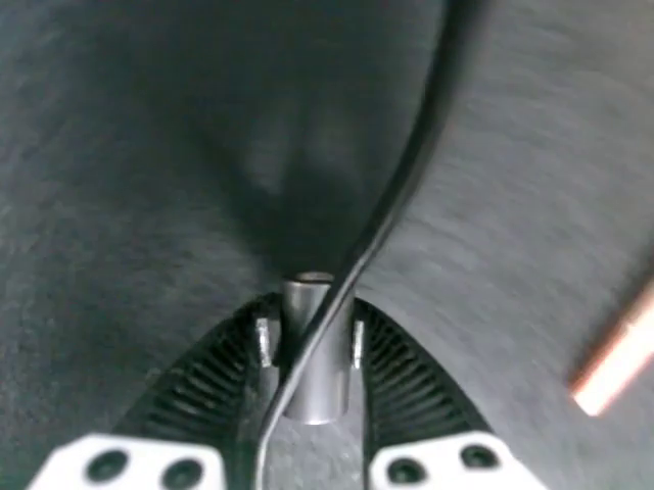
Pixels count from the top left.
[request] Distance of the copper bolt at [613, 361] from the lens? Use a full sentence.
[reply] From the lens, the copper bolt at [613, 361] is about 5.8 inches away.
[request] Say the depth of the spot at [240, 66]. Use a full sentence.
[reply] From the viewpoint of this photo, the spot at [240, 66] is 4.7 inches away.
[request] How far apart are the copper bolt at [613, 361] and the spot at [240, 66] in real space, point to point? Use a full sentence.
[reply] Taking depth into account, the copper bolt at [613, 361] and the spot at [240, 66] are 5.7 inches apart.
[request] camera to the spot at [392, 423] distance pls
Use a full sentence.
[reply] From the viewpoint of this photo, the spot at [392, 423] is 3.4 inches away.
